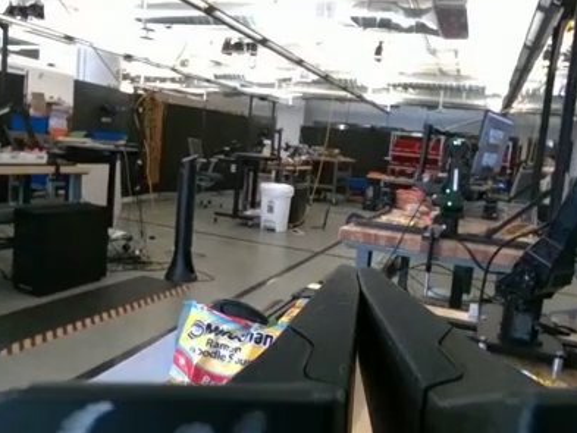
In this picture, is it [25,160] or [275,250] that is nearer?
[25,160]

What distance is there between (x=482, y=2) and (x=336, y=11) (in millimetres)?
1535

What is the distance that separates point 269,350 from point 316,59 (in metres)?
5.831

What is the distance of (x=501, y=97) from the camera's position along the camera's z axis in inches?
198.70

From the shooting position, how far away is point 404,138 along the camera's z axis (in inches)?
212.18

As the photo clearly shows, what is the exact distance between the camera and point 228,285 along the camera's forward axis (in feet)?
12.336

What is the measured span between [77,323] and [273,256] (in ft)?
7.173

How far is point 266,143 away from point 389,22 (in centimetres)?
203.8

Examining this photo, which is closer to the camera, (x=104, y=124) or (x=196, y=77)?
(x=104, y=124)

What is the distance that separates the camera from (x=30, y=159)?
3363 mm

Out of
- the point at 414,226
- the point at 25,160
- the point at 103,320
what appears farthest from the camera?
the point at 25,160

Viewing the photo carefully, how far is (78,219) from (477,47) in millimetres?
4302

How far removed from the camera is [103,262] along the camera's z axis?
368.7 cm

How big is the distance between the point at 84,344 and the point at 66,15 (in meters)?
4.224

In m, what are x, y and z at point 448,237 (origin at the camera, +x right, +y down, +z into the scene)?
(0.611, 0.078, 1.780)

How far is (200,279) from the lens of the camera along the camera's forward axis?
3881 millimetres

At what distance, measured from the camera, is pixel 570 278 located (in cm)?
68.5

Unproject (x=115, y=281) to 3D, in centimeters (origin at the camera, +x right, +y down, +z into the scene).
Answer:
(-131.3, 49.1, 371.1)

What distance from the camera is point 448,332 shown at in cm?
7.3

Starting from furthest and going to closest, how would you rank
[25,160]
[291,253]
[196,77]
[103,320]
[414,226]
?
[196,77] > [291,253] > [25,160] > [103,320] > [414,226]

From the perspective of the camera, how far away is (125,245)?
14.131ft

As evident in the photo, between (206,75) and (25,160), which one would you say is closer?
(25,160)

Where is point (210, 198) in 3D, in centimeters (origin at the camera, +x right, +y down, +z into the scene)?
(-104.0, -24.1, 651.0)
